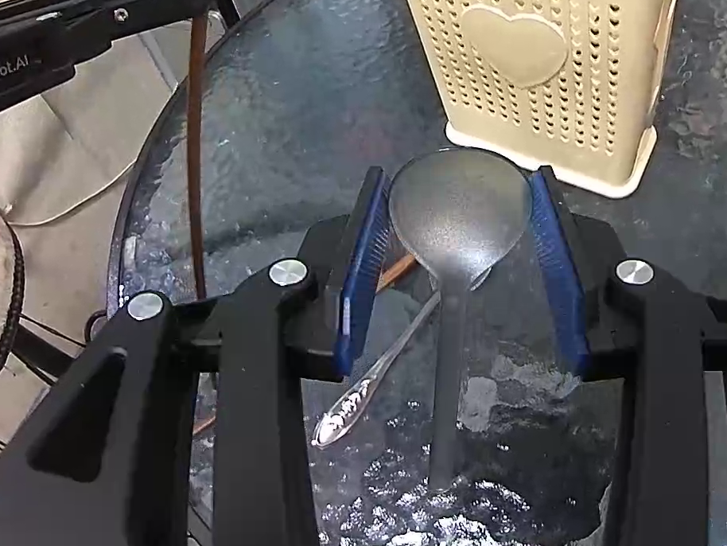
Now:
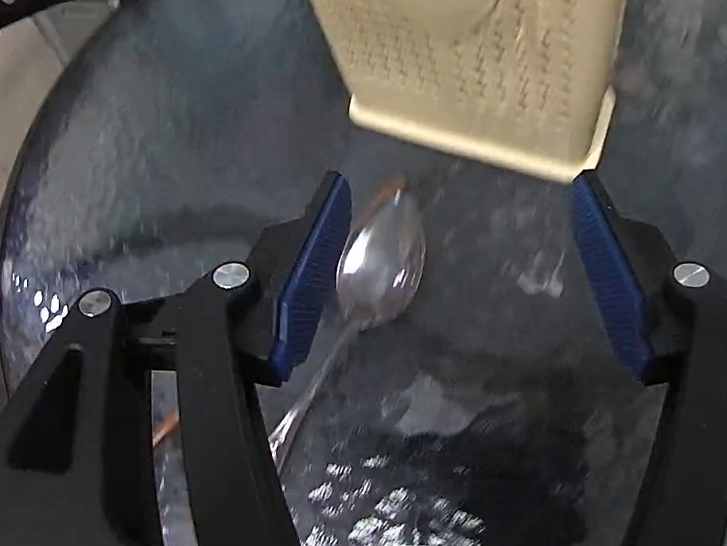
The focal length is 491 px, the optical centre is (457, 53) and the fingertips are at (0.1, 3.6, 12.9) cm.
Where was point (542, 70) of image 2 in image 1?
[594, 116]
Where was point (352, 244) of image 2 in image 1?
[443, 236]
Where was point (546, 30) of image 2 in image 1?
[596, 89]
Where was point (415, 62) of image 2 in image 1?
[501, 103]
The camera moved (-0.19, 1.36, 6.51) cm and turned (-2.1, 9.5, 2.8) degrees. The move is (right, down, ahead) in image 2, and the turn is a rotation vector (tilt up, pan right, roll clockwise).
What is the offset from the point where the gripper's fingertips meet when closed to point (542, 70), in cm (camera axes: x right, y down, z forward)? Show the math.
Match in image 1: (594, 116)
Lens distortion: too large to triangulate
Estimated depth ≈ 18.2 cm
Right of the camera = (x - centre x) × depth / focal length = (542 - 457) × 18.2 / 491 = 3.2 cm
Down from the camera = (y - centre y) × depth / focal length = (70 - 53) × 18.2 / 491 = 0.6 cm
From the fingertips = (right, down, depth) - fingertips = (3.2, 0.6, 18.2) - (0.1, 3.6, 12.9) = (3.1, -3.0, 5.3) cm
Between the fingers? no
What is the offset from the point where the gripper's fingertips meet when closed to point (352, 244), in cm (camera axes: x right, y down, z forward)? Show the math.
Match in image 1: (443, 236)
Lens distortion: noticeable, but triangulation still works here
Corrected for the turn = (443, 236) rotated by (2.1, -9.5, -2.8) degrees = (370, 221)
Parallax in y = 221 - 244 = -23 px
Pixels from centre = 221 - 53 = 168 px
Depth = (focal length × move down - pixels from centre × move ahead) / parallax = (491 × 1.36 - 168 × 6.51) / (-23) = (667.76 - 1093.68) / (-23) = -425.92 / (-23) = 18.5 cm
Right of the camera ≈ -4.2 cm
Down from the camera ≈ 7.8 cm
From the fingertips = (right, down, depth) - fingertips = (-4.2, 7.8, 18.5) - (0.1, 3.6, 12.9) = (-4.3, 4.2, 5.6) cm
Between the fingers? no
